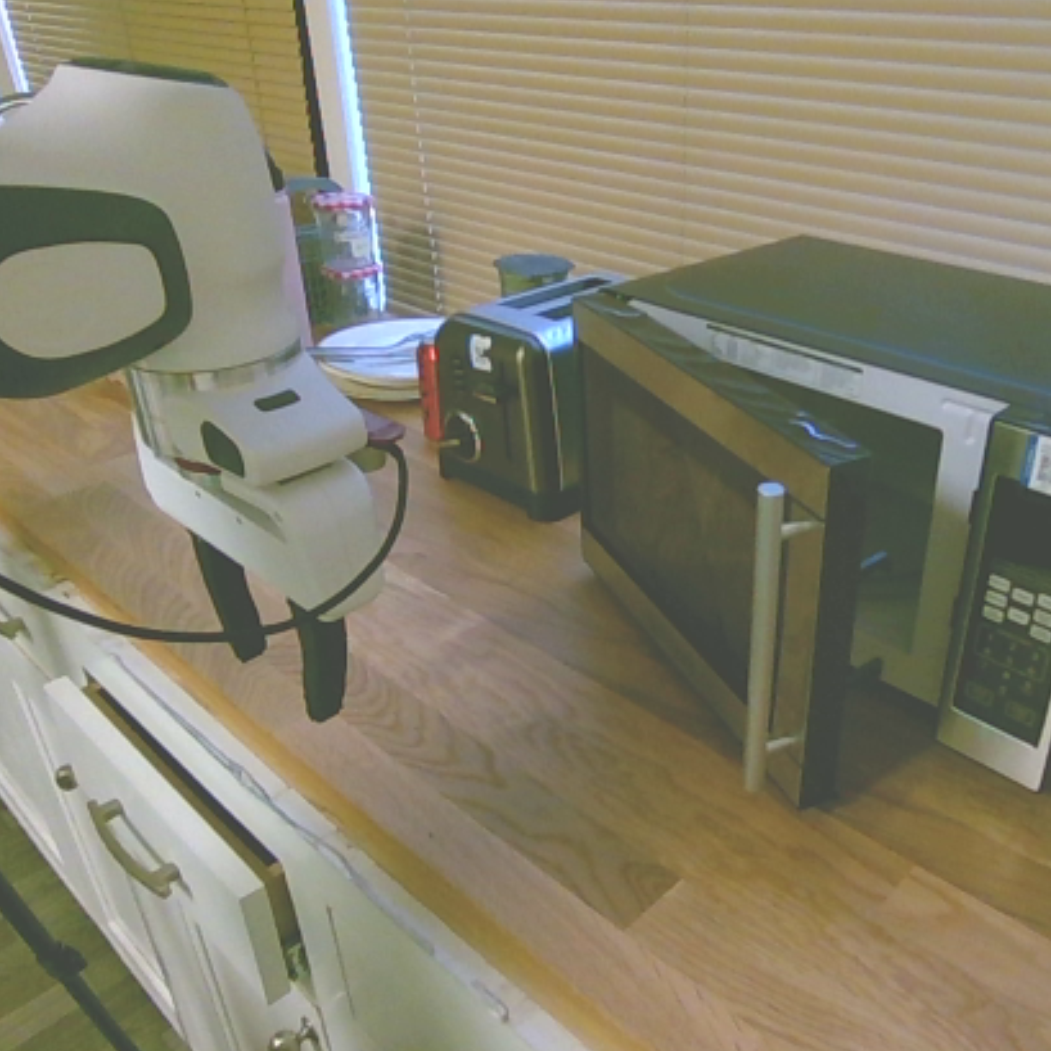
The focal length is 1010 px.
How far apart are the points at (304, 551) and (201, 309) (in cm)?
12.0
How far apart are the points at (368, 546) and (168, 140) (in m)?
0.201
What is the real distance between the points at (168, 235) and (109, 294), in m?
0.036
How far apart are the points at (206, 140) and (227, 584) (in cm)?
27.4
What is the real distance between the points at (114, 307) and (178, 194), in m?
0.061
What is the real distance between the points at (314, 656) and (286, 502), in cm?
12.0
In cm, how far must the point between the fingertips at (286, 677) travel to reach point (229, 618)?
5.1
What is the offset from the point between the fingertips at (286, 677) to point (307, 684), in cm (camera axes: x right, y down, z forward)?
2.9, -0.1, -4.6
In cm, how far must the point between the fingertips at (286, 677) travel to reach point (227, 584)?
6.7
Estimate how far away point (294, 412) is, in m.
0.491
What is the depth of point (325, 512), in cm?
49.2
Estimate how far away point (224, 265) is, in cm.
46.4
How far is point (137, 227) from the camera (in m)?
0.416
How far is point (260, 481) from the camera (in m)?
0.472
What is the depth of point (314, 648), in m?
0.563
